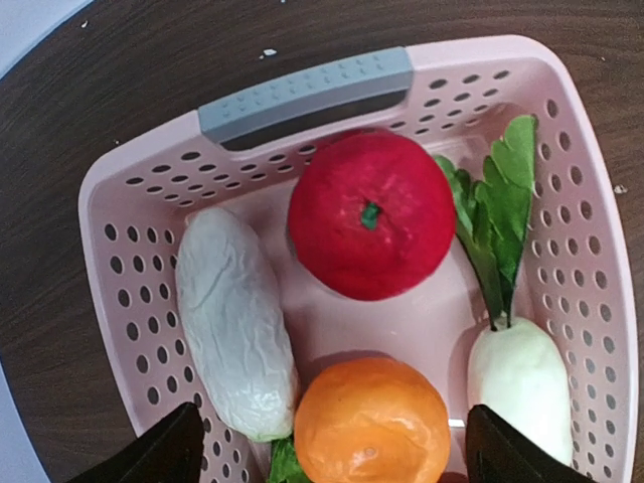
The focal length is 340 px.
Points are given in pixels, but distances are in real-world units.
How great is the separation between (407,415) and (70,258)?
251 mm

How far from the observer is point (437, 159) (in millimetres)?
176

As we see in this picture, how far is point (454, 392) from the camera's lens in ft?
0.587

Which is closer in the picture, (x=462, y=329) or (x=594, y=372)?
(x=594, y=372)

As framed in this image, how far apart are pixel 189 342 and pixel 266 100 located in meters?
0.113

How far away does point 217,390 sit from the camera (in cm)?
14.3

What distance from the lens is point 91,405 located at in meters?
0.204

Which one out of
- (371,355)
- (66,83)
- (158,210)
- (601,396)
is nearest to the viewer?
(601,396)

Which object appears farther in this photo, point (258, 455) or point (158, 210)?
point (258, 455)

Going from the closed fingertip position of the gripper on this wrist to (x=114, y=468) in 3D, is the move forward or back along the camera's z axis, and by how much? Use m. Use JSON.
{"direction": "back", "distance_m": 0.040}

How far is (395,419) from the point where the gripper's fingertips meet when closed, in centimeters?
4.7

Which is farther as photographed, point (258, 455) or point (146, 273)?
point (258, 455)

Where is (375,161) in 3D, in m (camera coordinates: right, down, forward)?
(0.017, -0.033, 0.121)

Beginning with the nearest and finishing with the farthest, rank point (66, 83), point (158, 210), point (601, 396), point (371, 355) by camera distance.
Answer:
point (601, 396) < point (158, 210) < point (371, 355) < point (66, 83)

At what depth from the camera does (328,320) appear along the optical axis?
0.611 feet

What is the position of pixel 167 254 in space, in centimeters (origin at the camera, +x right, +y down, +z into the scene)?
(-8.8, 0.1, 16.9)

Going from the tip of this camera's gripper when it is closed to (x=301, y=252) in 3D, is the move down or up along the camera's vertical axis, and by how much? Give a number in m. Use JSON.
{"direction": "up", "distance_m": 0.053}

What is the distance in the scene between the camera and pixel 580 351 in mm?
130

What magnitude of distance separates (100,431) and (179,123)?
24.9 cm

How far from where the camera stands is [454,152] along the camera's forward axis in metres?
0.180

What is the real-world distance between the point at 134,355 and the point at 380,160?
0.128 meters

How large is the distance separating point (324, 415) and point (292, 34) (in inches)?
8.85

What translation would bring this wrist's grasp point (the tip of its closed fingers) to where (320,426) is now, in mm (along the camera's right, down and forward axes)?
(-5, 22, 39)

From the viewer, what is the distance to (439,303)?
18.1 centimetres

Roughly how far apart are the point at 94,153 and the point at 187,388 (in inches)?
7.40

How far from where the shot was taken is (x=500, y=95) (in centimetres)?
13.0

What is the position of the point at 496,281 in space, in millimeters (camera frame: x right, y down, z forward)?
(82, 15, 153)
